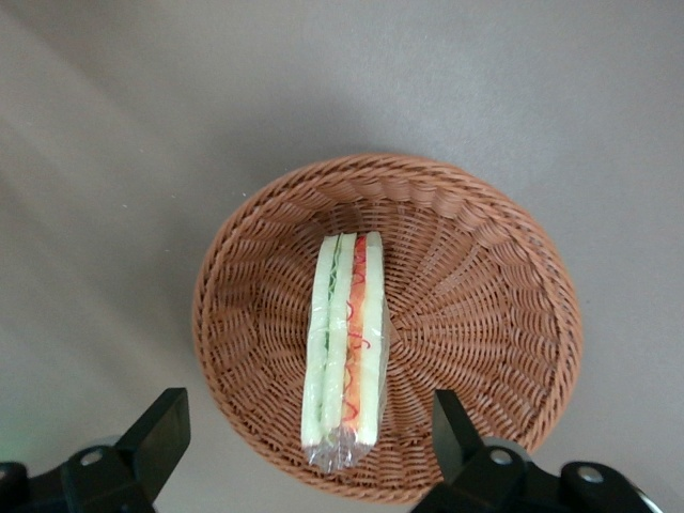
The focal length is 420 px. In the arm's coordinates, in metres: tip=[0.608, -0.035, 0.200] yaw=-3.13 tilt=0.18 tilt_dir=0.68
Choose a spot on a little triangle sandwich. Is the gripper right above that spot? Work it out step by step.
Little triangle sandwich: at (344, 346)
Going straight down, the gripper lands at: (352, 284)
Error right in the picture ~ -0.002 m
Error up in the picture ~ -0.033 m
Picture right, in the arm's axes = (cos(yaw), sin(yaw)) = (cos(-3.13), sin(-3.13)) = (-1.000, -0.012)
Picture up, in the arm's axes = (-sin(yaw), cos(yaw)) = (0.012, -1.000)
Move = error right * picture right + error up * picture up = -0.002 * (-1.000, -0.012) + (-0.033) * (0.012, -1.000) = (0.002, 0.033) m
Target = tip + move = (0.608, -0.035) + (0.002, 0.033) = (0.610, -0.002) m
Distance to move = sqrt(0.002**2 + 0.033**2) = 0.033 m
Lined up (within 0.02 m)? 0.033 >= 0.02, so no
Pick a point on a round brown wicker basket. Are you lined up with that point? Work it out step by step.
Round brown wicker basket: at (481, 258)
Going straight down, the gripper lands at: (352, 284)
Error right in the picture ~ 0.095 m
Error up in the picture ~ 0.009 m
Picture right, in the arm's axes = (cos(yaw), sin(yaw)) = (cos(-3.13), sin(-3.13)) = (-1.000, -0.012)
Picture up, in the arm's axes = (-sin(yaw), cos(yaw)) = (0.012, -1.000)
Move = error right * picture right + error up * picture up = 0.095 * (-1.000, -0.012) + 0.009 * (0.012, -1.000) = (-0.095, -0.010) m
Target = tip + move = (0.608, -0.035) + (-0.095, -0.010) = (0.513, -0.045) m
Distance to move = sqrt((-0.095)**2 + (-0.010)**2) = 0.096 m
Lined up (within 0.02 m)? 0.096 >= 0.02, so no
